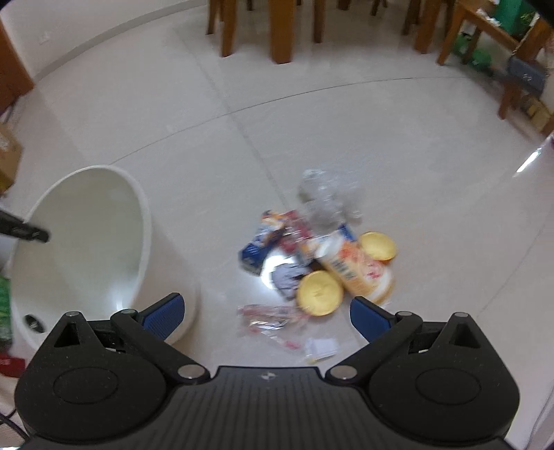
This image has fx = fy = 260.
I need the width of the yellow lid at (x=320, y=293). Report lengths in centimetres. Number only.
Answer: 7.5
